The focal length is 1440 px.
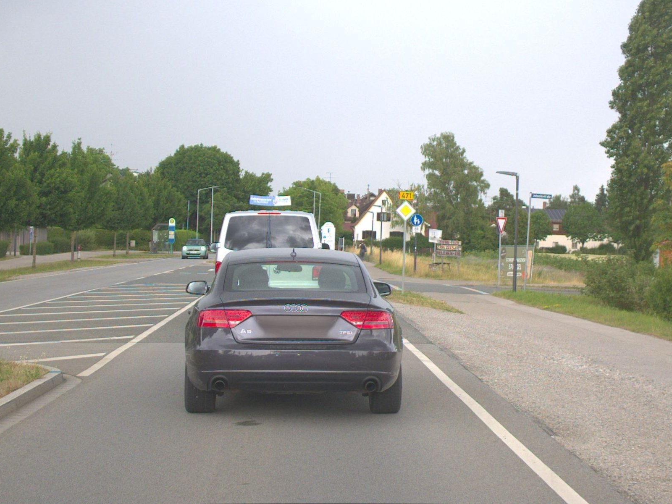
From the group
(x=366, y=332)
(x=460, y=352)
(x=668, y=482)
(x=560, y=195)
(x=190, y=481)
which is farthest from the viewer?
(x=560, y=195)

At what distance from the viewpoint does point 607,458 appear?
10.4 meters

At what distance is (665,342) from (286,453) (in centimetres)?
1646

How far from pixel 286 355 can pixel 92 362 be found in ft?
22.2

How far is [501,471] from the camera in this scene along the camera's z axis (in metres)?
9.31

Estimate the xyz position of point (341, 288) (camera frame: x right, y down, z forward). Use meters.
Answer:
(0.04, 0.28, 11.36)

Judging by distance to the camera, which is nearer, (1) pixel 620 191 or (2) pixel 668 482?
(2) pixel 668 482

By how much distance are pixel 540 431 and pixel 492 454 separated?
4.65 ft

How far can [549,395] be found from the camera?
14.4 m

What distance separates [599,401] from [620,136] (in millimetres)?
48139

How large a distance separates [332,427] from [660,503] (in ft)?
10.9

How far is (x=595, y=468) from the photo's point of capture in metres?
9.61

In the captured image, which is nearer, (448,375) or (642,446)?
(642,446)

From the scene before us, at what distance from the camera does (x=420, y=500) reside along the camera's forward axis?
8.27 meters

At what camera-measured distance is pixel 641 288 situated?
142 feet

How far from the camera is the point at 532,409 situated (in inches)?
519

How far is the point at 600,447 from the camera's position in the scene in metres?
11.0

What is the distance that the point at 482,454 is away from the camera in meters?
10.0

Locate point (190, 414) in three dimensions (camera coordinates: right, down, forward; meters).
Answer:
(-1.14, 1.28, 11.34)

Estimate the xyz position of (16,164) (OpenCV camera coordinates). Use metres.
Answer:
(-14.26, -3.90, 64.05)

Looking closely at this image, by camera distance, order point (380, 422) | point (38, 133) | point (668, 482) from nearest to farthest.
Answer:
point (668, 482) → point (380, 422) → point (38, 133)

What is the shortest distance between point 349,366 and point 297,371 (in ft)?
1.33

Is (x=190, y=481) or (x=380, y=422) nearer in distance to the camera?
(x=190, y=481)
